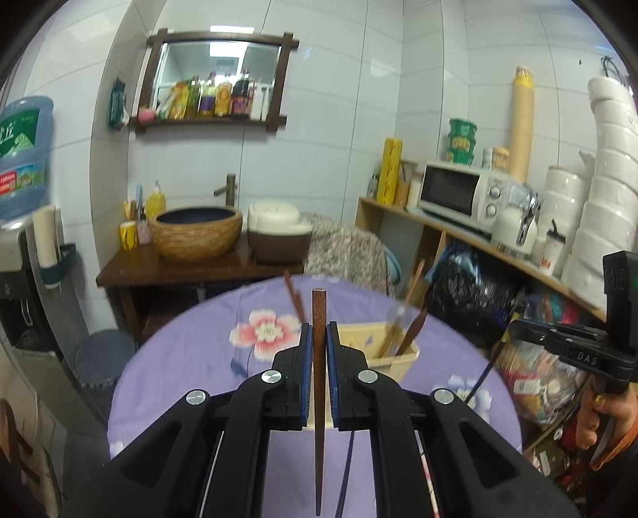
the microwave at pixel x=459, y=195 camera distance (inches) = 35
the basin at pixel x=197, y=231 range from camera (inches) = 28
measured distance the table at pixel x=191, y=359 to the basin at pixel x=197, y=231 (inches) = 18
depth reading for the rice cooker at pixel x=279, y=235 (inches) = 31
